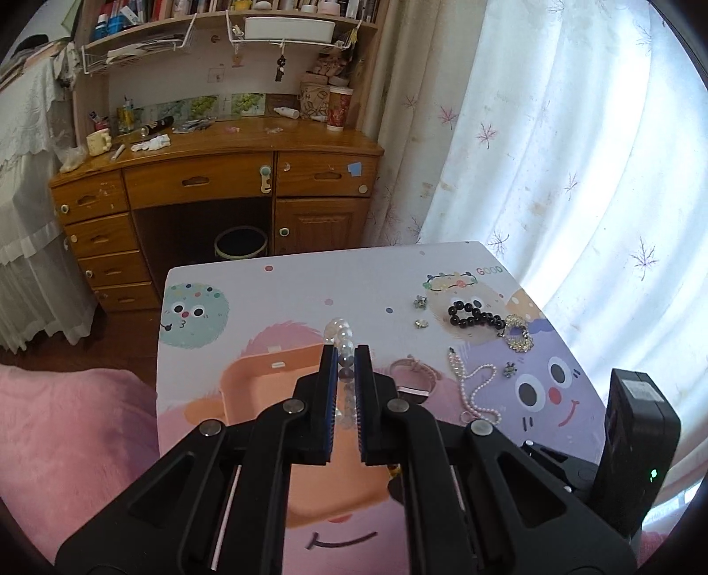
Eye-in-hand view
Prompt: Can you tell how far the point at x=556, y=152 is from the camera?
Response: 14.2 inches.

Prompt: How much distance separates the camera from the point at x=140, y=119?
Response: 33.3 inches.

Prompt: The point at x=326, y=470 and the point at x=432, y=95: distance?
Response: 32.3 inches.

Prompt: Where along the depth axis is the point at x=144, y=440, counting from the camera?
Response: 13.4 inches.

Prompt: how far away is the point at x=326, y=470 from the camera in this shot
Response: 9.0 inches.

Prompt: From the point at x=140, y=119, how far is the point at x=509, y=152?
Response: 58.5 inches.

